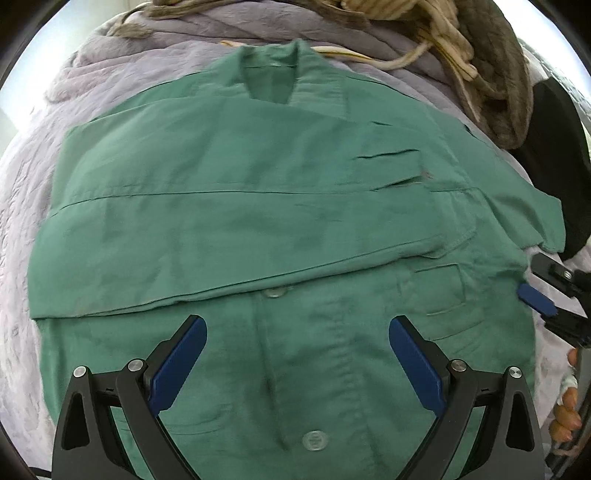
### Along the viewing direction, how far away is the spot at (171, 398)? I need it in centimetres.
6.4

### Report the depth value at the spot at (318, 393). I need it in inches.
5.2

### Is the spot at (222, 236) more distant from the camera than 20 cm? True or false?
false

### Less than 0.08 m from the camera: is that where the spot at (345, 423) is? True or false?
false

